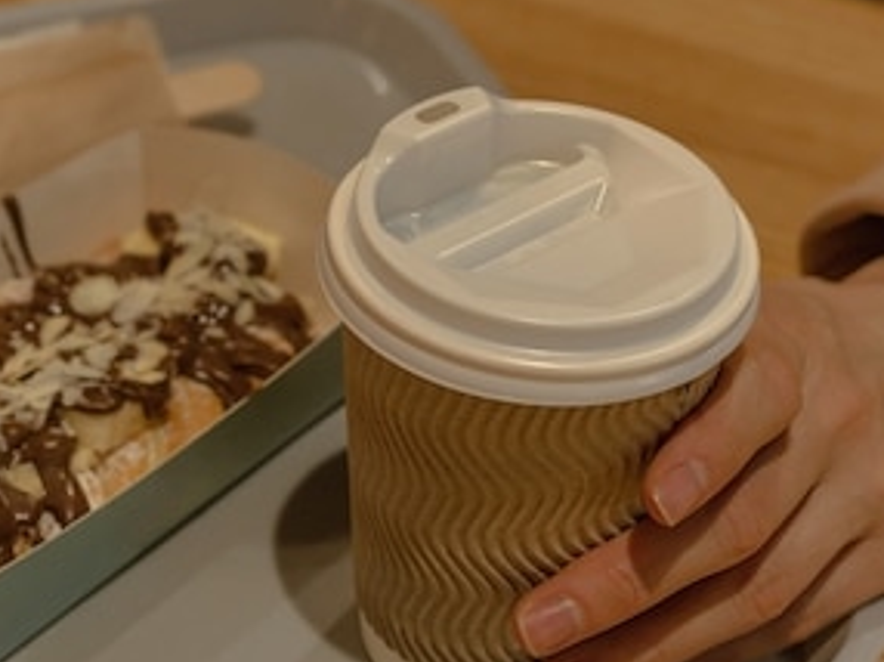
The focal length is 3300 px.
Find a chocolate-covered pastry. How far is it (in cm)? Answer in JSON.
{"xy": [44, 397], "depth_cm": 74.6}
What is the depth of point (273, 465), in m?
0.773
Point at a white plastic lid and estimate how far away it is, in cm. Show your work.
Position in the image: (539, 252)
Edge pixels: (329, 221), (755, 286)
Apparent size = sqrt((755 - 329)**2 + (286 - 221)**2) = 431 px
True size ~ 8.5 cm
Distance = focal length * true size / apparent size = 3300 * 8.5 / 431 = 65.1 cm
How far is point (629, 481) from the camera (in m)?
0.663
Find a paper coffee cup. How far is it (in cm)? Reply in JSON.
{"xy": [514, 363], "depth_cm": 62.7}
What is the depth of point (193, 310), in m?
0.779
